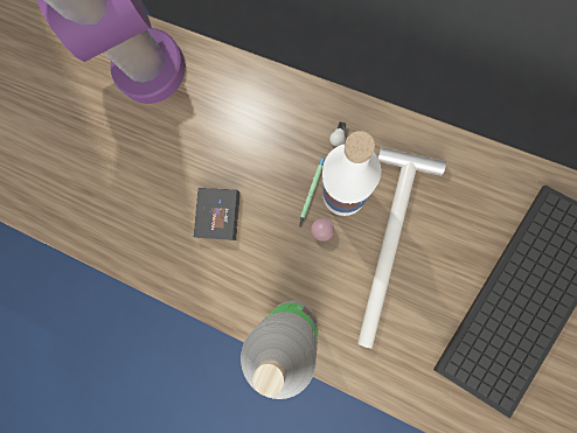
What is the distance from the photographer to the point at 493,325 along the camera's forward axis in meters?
0.63

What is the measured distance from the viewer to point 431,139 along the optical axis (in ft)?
2.27

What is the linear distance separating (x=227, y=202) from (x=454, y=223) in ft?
1.30

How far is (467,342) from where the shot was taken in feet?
2.08

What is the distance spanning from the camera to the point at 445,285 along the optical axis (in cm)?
66.3

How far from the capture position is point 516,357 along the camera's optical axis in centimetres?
62.5

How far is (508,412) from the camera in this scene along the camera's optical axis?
2.033 feet

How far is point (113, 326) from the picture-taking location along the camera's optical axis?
1.36 metres

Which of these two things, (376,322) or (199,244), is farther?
(199,244)

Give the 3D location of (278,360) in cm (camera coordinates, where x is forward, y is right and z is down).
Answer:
(39.2, -1.0, 14.6)

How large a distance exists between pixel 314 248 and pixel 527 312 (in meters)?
0.35

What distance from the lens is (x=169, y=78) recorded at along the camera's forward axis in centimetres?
71.4

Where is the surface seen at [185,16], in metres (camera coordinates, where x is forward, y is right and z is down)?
(1.345, -0.365, -0.703)

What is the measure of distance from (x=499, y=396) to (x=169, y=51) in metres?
0.82

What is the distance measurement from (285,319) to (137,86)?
0.53 metres
